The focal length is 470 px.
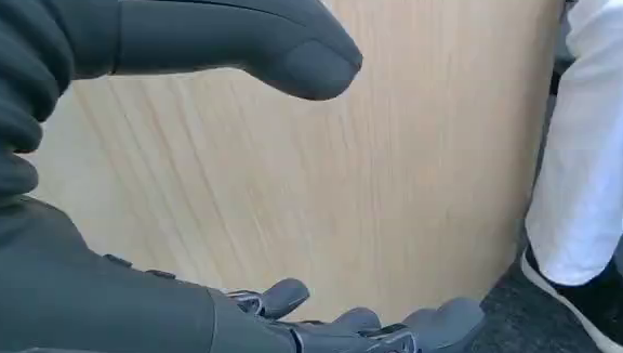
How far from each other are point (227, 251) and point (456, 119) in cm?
27.1

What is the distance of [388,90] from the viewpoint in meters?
0.369

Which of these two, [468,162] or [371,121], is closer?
[371,121]

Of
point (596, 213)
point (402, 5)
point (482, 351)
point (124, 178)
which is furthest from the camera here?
point (482, 351)

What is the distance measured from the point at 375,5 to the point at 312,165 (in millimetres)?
119

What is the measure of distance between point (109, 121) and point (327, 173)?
0.548ft

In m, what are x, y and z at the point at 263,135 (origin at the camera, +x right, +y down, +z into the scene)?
(-0.029, -0.025, 0.298)

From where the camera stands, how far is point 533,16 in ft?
1.593

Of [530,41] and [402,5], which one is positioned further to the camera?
[530,41]

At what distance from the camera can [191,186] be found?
0.276 metres

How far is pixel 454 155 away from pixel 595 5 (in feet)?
0.619

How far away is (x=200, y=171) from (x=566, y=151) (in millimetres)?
411

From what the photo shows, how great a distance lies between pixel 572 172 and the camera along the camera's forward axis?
1.626 feet

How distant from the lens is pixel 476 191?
0.564 m

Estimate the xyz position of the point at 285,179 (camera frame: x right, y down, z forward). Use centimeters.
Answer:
(-1.7, 0.2, 32.7)

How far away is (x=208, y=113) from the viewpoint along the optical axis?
0.265m

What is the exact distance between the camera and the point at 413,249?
50.7 cm

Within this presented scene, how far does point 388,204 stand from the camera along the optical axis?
17.17 inches

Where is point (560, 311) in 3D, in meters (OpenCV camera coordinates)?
(0.400, 0.217, 0.708)

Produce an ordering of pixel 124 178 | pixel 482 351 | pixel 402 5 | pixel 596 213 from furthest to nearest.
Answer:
pixel 482 351, pixel 596 213, pixel 402 5, pixel 124 178

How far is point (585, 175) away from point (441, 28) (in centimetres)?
24.7

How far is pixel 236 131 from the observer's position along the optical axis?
283 millimetres
